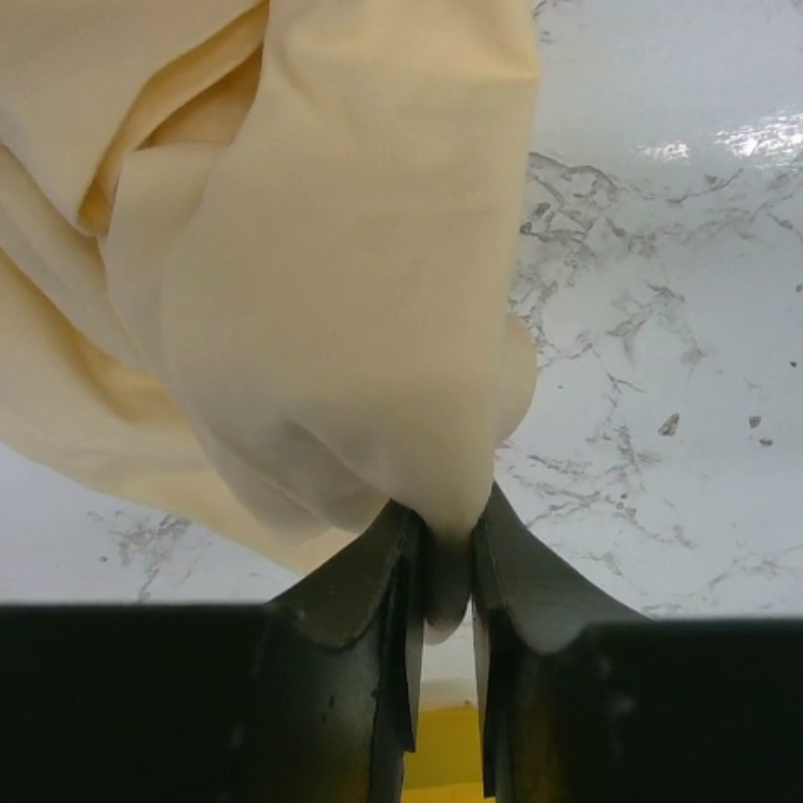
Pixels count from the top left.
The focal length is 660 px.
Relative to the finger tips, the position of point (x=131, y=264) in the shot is higher.
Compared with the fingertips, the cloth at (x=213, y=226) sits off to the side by 0.056 m to the left.
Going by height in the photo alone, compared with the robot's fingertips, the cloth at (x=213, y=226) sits higher.
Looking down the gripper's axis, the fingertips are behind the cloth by 0.052 m.
